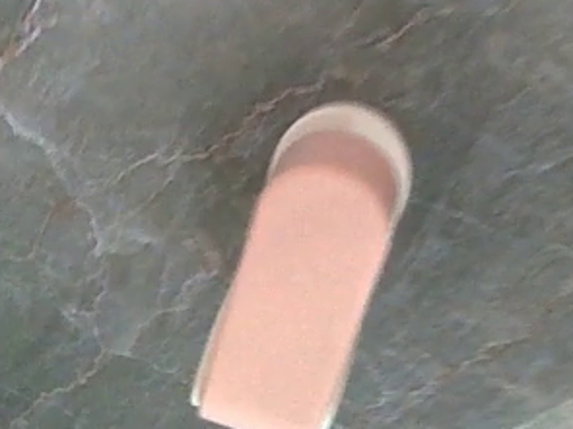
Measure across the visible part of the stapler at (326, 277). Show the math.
True size ≈ 2.2 cm
Edge pixels: (244, 249), (372, 293)
Apparent size = √((372 − 244)² + (293 − 249)²) = 135 px
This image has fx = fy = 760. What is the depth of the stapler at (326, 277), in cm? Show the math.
Distance = focal length × true size / apparent size = 760 × 2.2 / 135 = 12.4 cm
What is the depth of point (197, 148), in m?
0.16
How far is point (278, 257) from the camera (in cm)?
12.3
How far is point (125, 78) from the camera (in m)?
0.16
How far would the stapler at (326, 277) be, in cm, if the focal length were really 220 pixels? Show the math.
Distance = focal length × true size / apparent size = 220 × 2.2 / 135 = 3.6 cm
